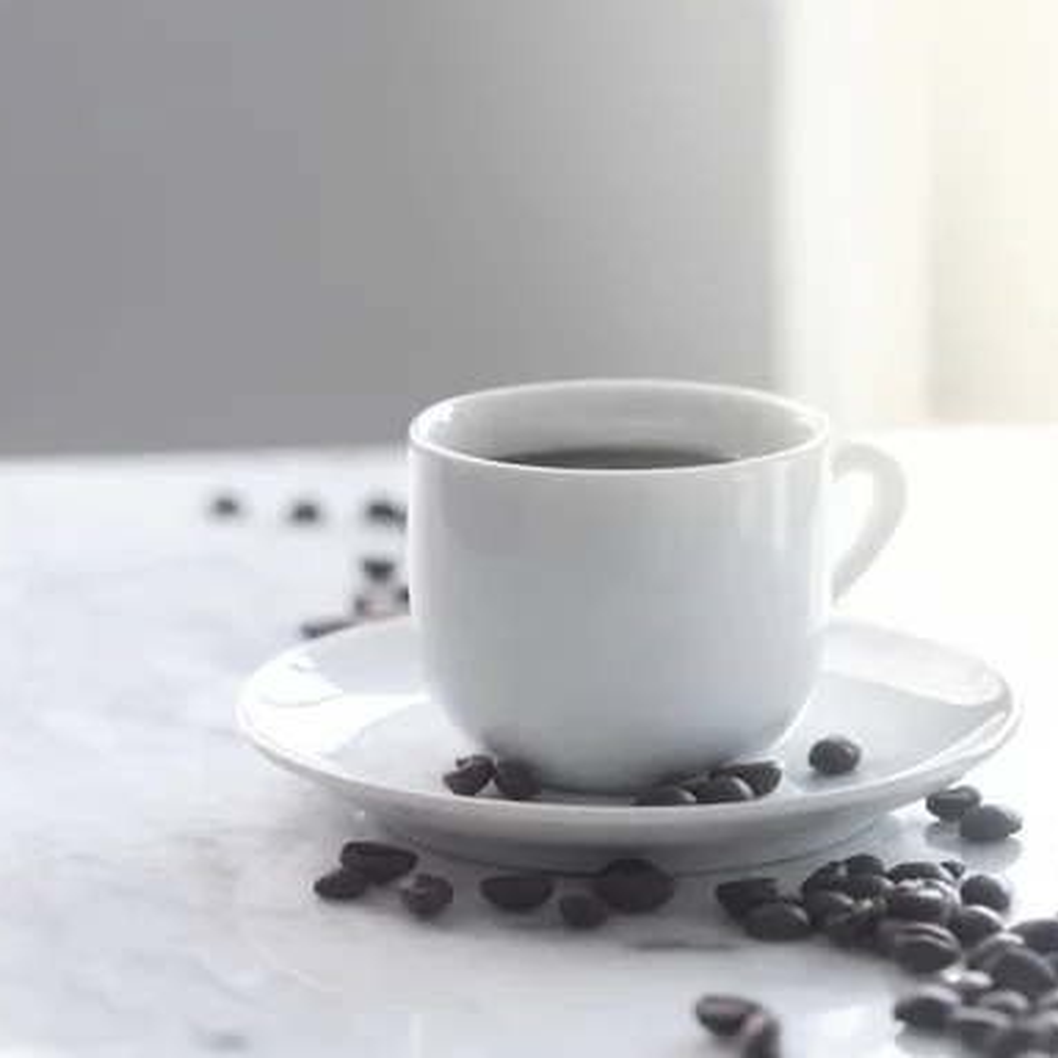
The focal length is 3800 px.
Tell me if the black coffee is beyond 1000 millimeters from the camera. no
What's the range from the camera to pixel x=343, y=672 (mm)? Leave out the unit. 708
Using depth, how far is the white coffee cup at x=631, y=573 from the cup rim at x=744, y=393 (mm)? Leave out the unit. 57
Tell me how far it is between the white saucer at x=410, y=747 and pixel x=216, y=642. (Unit: mm) Leave out the unit. 119
